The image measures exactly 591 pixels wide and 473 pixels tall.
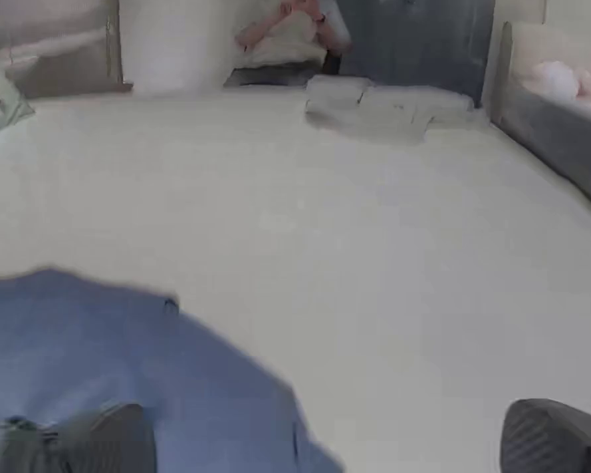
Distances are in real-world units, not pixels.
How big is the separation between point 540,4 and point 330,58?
2011 mm

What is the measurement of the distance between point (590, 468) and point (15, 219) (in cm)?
62.0

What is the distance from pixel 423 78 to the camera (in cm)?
257.5

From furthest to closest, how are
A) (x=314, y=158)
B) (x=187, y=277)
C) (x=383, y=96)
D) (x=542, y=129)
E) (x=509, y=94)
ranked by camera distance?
(x=509, y=94)
(x=542, y=129)
(x=383, y=96)
(x=314, y=158)
(x=187, y=277)

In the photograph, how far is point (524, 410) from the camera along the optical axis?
0.314 ft

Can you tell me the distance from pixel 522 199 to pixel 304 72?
1198 mm

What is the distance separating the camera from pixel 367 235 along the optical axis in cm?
42.8

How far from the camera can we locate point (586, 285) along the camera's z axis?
0.341 meters

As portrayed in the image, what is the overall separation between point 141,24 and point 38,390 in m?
2.912

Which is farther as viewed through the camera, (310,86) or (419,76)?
(419,76)

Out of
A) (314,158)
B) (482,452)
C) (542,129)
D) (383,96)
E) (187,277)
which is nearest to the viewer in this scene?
(482,452)

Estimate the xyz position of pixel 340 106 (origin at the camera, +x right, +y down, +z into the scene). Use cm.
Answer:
(10.7, -32.3, 89.7)

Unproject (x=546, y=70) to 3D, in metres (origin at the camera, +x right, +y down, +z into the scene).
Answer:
(1.712, -1.162, 2.061)

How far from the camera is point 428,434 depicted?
21.9 centimetres

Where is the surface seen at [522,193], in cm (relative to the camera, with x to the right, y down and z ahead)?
(37.1, -7.0, 54.2)

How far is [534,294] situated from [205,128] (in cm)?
69.8

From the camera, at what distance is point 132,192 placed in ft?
1.699

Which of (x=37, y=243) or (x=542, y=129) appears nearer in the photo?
(x=37, y=243)

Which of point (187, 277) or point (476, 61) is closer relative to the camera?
point (187, 277)

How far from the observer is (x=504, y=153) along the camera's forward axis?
0.712m

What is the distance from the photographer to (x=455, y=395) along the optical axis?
9.61 inches

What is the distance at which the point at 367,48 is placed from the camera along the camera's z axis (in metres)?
2.492

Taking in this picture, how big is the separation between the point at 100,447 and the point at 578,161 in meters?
2.153
